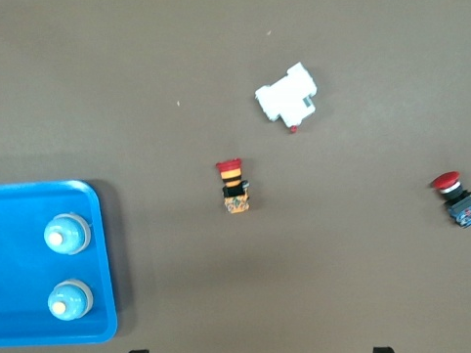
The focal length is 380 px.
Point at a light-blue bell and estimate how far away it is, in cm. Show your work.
Location: (67, 233)
Edge pixels: (67, 214), (67, 253)
Span in pixels = 253 − 214 = 39 px
True span ≈ 6.0 cm
Distance from the camera = focal length × true span ÷ span in pixels = 380 × 6.0 ÷ 39 = 58.5 cm
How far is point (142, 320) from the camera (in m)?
0.63
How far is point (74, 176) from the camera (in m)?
0.59
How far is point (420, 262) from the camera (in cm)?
58.2
